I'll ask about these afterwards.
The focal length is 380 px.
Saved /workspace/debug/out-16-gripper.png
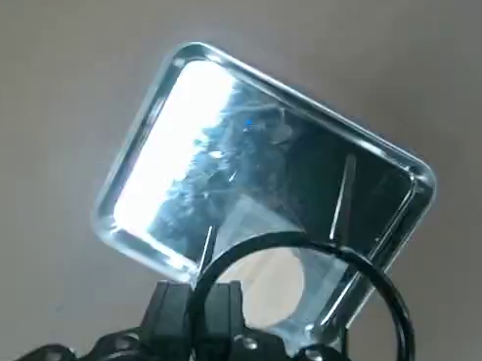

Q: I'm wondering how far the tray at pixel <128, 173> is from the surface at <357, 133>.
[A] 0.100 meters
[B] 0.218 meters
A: B
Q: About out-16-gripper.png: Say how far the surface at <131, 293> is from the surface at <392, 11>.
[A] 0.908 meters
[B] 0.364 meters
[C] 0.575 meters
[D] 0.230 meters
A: B
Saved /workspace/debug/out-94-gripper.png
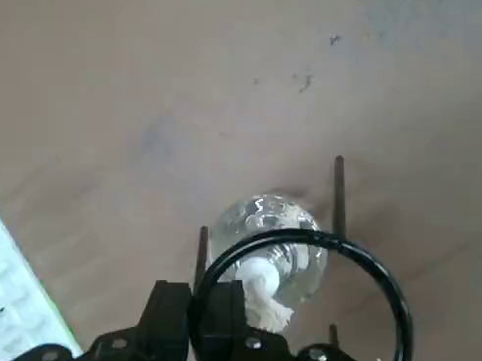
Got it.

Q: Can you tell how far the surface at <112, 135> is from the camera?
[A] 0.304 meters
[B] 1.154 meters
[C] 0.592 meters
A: A
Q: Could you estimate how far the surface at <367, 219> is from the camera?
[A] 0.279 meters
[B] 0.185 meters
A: A
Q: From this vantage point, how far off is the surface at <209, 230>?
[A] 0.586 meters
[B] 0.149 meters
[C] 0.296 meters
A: C
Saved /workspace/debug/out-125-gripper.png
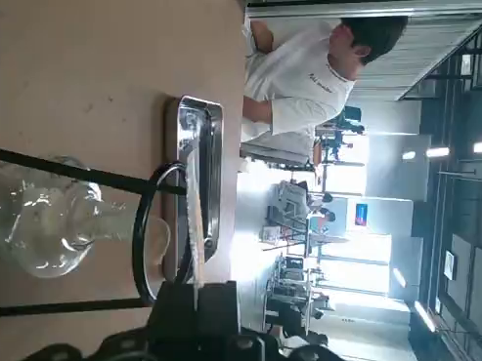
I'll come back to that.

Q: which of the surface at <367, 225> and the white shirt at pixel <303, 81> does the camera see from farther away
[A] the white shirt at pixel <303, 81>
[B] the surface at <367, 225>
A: B
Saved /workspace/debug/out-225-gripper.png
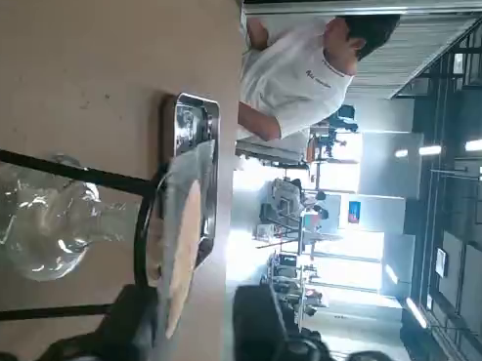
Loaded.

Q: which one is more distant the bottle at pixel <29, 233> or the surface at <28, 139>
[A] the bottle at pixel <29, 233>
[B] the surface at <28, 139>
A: B
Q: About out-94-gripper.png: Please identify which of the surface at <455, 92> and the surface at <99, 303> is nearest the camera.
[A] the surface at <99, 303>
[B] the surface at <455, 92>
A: B
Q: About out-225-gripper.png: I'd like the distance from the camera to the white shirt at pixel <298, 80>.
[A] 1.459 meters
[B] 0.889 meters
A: A
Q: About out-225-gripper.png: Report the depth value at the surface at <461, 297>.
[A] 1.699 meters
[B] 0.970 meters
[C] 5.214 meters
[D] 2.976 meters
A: C
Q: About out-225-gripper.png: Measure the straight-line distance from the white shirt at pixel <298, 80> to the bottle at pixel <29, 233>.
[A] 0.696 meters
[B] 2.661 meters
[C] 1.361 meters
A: C
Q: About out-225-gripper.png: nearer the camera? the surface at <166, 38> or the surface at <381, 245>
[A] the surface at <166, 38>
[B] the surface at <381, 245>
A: A
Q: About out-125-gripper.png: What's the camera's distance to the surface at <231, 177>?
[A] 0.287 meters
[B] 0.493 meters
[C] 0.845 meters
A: C
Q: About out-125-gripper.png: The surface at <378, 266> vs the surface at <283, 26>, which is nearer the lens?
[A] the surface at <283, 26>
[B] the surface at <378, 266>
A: A
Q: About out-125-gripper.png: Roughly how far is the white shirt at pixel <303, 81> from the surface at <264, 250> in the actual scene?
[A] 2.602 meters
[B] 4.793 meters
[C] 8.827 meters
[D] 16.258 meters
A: B
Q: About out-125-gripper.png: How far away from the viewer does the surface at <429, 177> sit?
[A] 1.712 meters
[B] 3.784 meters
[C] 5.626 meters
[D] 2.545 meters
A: C
